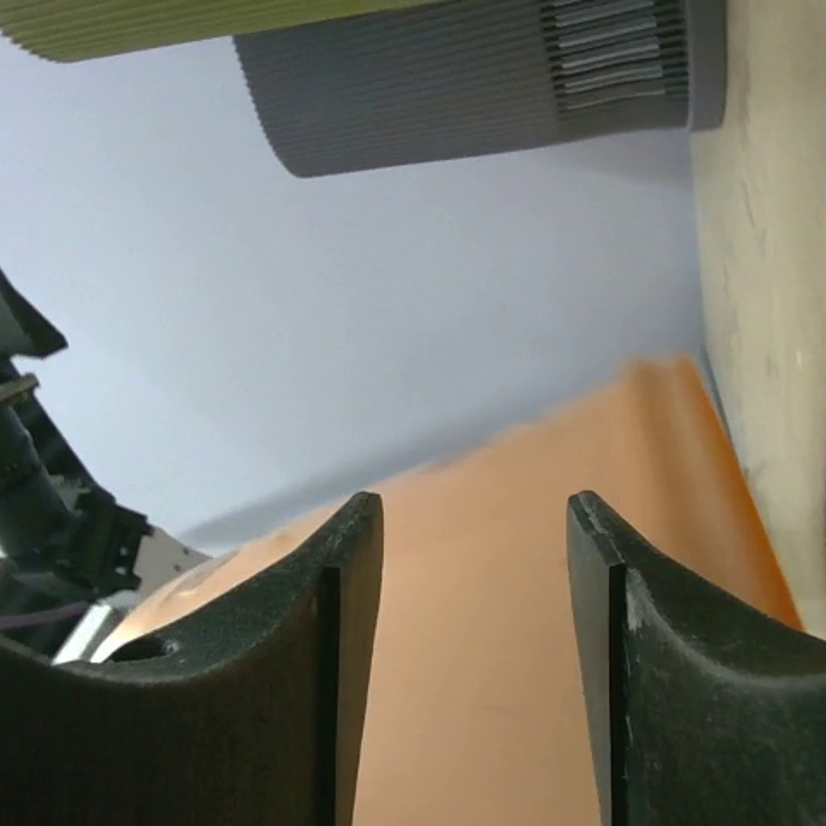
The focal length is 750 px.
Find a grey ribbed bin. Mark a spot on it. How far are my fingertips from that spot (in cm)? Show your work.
Where the fingertips would meet: pixel (474, 502), depth ≈ 15.0 cm
Grey ribbed bin: pixel (455, 78), depth ≈ 46.8 cm
Ahead = object depth - fingertip depth = 46.8 - 15.0 = 31.8 cm
Right of the fingertips ≈ -1.5 cm
Down from the fingertips ≈ -23.4 cm
Total distance = sqrt(ahead^2 + right^2 + down^2) = sqrt(31.8^2 + (-1.5)^2 + (-23.4)^2) = 39.5 cm
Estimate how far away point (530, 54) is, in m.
0.453
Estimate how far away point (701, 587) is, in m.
0.094
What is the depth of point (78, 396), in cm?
98.6
